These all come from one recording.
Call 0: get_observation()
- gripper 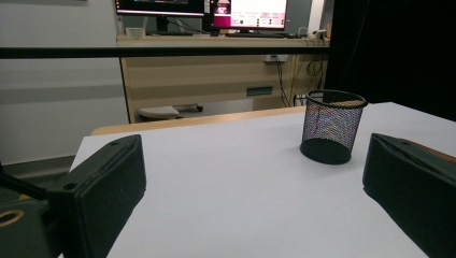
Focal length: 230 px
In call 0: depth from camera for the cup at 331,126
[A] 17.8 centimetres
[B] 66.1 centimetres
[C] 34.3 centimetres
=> C
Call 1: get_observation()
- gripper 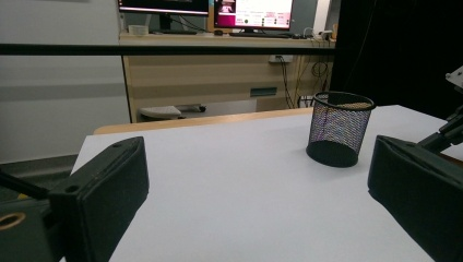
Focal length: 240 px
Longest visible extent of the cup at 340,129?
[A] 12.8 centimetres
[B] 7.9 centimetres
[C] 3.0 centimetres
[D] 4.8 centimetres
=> A
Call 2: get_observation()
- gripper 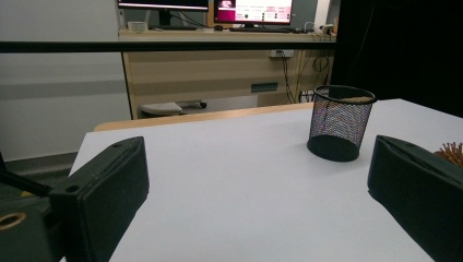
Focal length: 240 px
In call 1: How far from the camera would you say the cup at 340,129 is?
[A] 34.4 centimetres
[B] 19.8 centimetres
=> A
